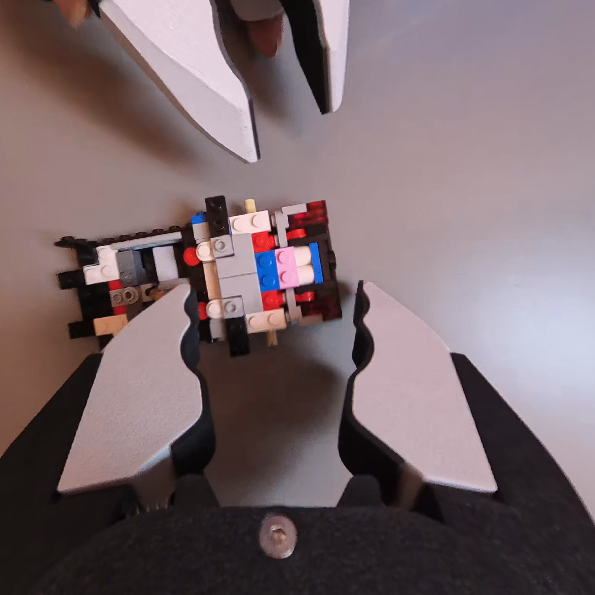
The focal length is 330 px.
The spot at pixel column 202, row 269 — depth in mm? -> About 140 millimetres
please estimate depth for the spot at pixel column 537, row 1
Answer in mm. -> About 147 millimetres
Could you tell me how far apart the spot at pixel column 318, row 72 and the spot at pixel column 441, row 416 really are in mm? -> About 113 millimetres
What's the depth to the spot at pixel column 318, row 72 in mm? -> About 114 millimetres
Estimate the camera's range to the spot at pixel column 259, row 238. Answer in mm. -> About 135 millimetres
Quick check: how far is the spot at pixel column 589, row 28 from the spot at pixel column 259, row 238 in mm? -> About 161 millimetres
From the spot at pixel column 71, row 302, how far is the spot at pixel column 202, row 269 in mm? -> About 76 millimetres
